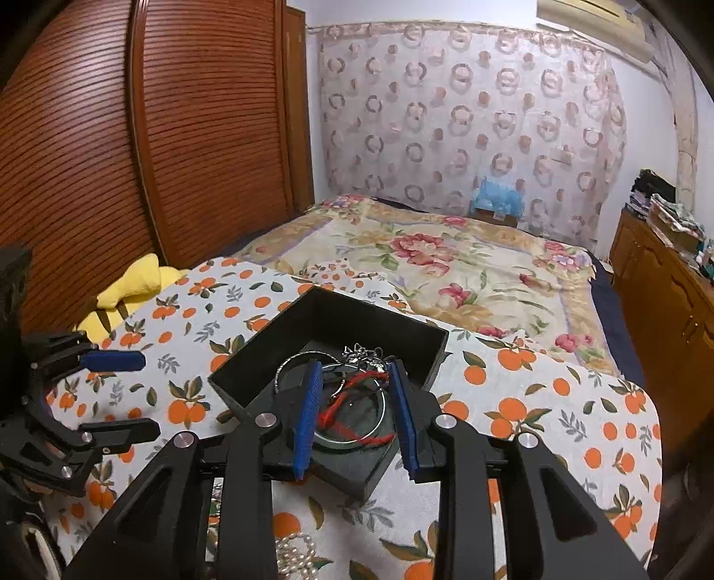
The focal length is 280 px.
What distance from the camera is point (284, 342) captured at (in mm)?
231

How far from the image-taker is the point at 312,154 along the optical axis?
6.716ft

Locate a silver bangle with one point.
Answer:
[286,370]

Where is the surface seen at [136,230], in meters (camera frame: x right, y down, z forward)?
(-0.721, -0.233, 0.671)

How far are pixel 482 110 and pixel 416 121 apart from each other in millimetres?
480

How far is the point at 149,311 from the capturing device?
0.319 meters

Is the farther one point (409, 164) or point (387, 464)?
point (409, 164)

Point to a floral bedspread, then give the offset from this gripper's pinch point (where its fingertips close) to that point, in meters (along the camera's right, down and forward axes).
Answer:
[446, 268], offset (0.315, -0.150, 0.785)

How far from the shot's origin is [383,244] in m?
1.066

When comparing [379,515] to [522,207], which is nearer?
[379,515]

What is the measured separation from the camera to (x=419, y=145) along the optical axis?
5.612 ft

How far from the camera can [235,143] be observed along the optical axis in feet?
2.926

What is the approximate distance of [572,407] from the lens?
18.0 cm

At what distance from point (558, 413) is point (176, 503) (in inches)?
10.50

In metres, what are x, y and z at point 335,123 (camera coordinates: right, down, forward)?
(-0.162, -1.412, 1.861)

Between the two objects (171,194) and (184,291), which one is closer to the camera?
(184,291)

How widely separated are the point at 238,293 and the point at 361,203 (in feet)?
3.719

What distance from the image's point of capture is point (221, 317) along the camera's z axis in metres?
0.305

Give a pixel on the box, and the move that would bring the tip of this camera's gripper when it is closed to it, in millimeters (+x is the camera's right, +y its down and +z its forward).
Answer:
(277, 339), offset (-66, -4, 93)

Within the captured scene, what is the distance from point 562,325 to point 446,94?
1653 mm

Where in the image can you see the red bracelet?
[353, 406]
